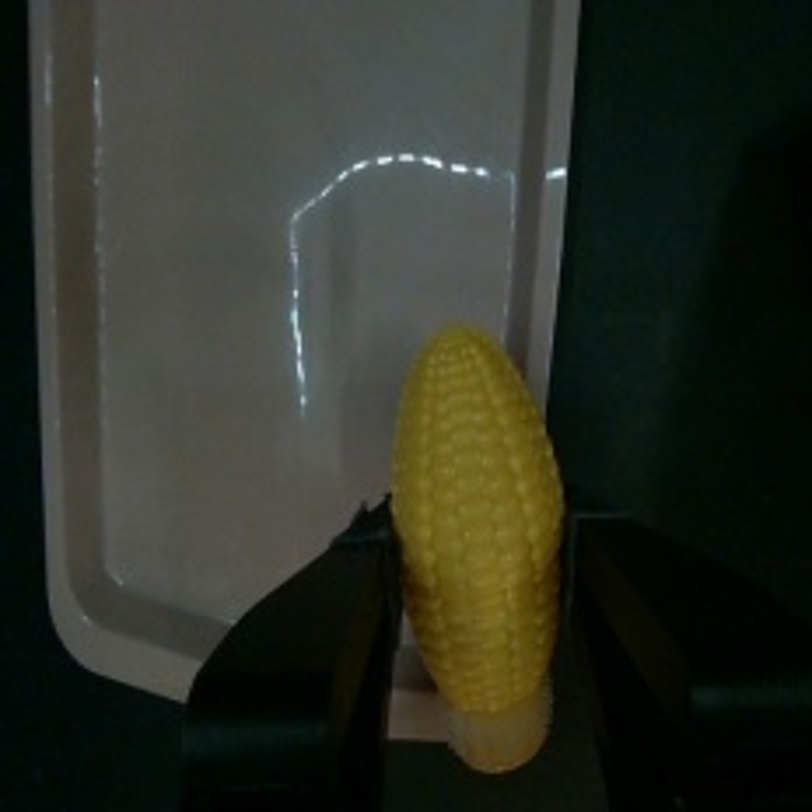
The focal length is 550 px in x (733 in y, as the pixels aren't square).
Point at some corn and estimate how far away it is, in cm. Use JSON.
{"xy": [477, 495], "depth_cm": 11.1}
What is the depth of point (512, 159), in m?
0.152
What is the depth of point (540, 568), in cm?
11.3
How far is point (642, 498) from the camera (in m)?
0.160
